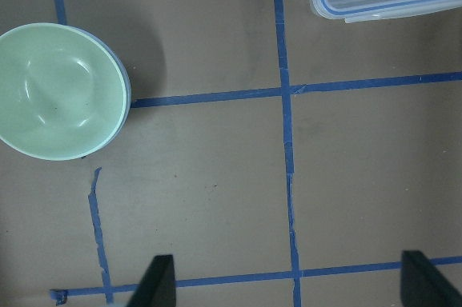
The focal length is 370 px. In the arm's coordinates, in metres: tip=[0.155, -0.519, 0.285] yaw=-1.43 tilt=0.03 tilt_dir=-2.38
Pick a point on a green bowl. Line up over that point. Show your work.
Green bowl: pixel (65, 85)
Going straight down, the gripper lands at: (264, 142)
Offset right in the image ~ -0.221 m
Offset up in the image ~ 0.075 m
Image right, in the arm's axes = (cos(yaw), sin(yaw)) = (cos(-1.43), sin(-1.43)) = (0.140, -0.990)
Image up, in the arm's axes = (-sin(yaw), cos(yaw)) = (0.990, 0.140)
Move = offset right * image right + offset up * image up = -0.221 * (0.140, -0.990) + 0.075 * (0.990, 0.140) = (0.043, 0.229) m
New position = tip + move = (0.155, -0.519) + (0.043, 0.229) = (0.198, -0.290) m
Length of the move = sqrt(0.043**2 + 0.229**2) = 0.233 m
Lined up already (within 0.02 m)? 0.233 >= 0.02, so no
